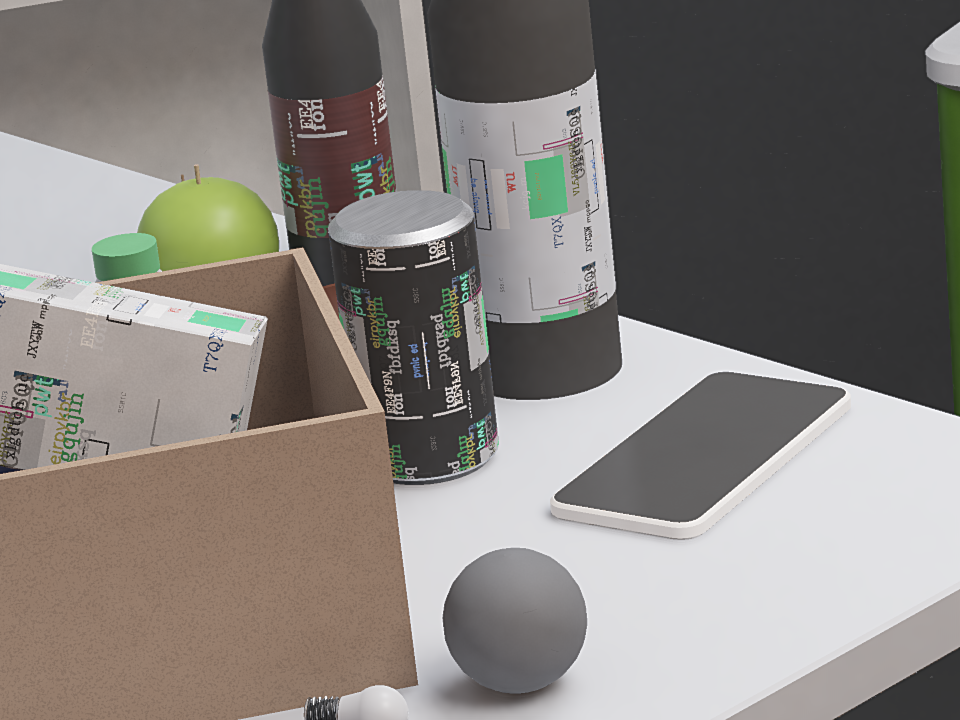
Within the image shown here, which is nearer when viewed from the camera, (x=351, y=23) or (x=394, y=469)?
(x=394, y=469)

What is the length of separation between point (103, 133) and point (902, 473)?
1.49 meters

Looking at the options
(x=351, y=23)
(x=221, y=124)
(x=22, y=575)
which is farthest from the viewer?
(x=221, y=124)

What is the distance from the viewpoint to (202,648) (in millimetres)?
1297

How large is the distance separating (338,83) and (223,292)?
0.825 ft

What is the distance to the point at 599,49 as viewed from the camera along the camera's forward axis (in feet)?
14.21

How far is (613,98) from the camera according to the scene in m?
4.13

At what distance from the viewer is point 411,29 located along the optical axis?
262.5cm

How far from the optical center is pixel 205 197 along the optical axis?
1703 millimetres

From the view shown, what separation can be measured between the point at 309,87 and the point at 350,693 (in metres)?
0.45

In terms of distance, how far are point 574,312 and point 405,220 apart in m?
0.13

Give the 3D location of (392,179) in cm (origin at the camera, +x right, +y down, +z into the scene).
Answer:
(-4.6, -9.4, 171.8)

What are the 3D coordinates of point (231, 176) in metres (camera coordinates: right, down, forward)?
(-0.217, -0.160, 2.880)

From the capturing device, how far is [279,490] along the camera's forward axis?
1280 millimetres

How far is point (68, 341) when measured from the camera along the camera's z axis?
1304 mm

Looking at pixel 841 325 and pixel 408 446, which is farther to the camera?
pixel 841 325

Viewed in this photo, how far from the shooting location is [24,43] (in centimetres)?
279.6
